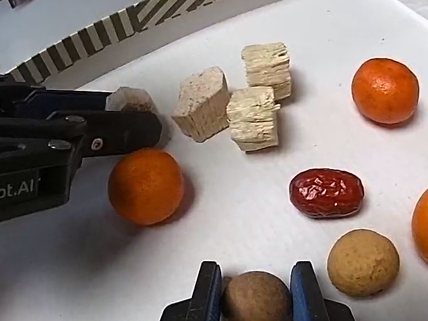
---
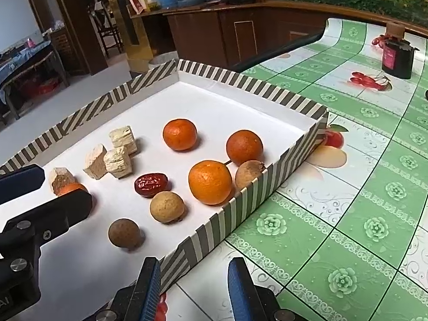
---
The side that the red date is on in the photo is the left.
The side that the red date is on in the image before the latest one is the right.
